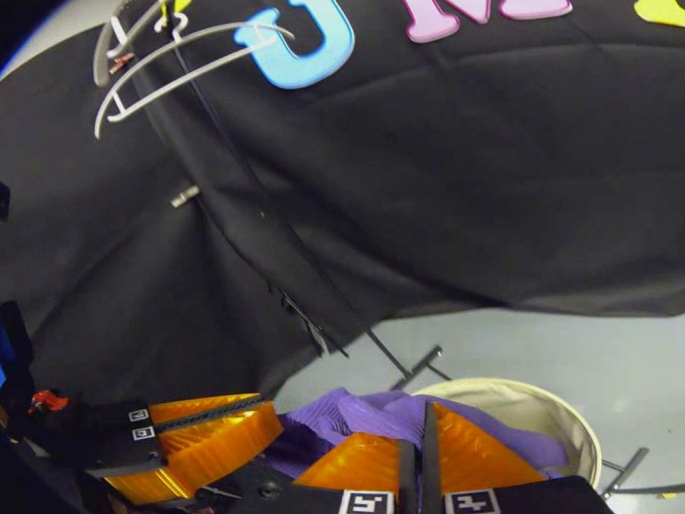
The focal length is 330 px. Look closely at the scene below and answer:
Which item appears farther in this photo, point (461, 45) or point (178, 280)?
point (178, 280)

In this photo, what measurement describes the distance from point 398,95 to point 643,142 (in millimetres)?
549

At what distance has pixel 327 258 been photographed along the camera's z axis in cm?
105.1

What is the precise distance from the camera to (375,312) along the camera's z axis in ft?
4.000

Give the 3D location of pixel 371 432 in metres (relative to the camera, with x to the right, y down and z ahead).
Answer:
(0.008, 0.084, 0.116)

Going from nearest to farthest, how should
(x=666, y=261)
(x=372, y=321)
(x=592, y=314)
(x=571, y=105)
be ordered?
(x=571, y=105) → (x=666, y=261) → (x=592, y=314) → (x=372, y=321)

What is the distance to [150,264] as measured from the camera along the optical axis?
0.907 m

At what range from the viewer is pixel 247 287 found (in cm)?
119.3

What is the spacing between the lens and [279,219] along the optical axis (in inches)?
36.93

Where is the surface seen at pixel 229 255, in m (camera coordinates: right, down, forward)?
(-0.412, -0.009, 1.112)

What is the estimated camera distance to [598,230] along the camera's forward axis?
623mm

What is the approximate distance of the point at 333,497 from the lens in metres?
0.066

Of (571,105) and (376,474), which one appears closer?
(376,474)

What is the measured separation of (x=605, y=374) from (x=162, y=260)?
1489mm

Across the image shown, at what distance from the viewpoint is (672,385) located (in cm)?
48.3

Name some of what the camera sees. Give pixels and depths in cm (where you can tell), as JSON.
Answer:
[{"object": "hamper", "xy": [562, 422]}, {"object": "purple garment", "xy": [383, 414]}, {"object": "bare white hanger", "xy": [173, 73]}, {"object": "light grey floor", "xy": [652, 362], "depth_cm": 58.6}]

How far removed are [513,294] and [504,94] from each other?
0.722 m

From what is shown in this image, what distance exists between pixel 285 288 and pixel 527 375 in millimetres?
933
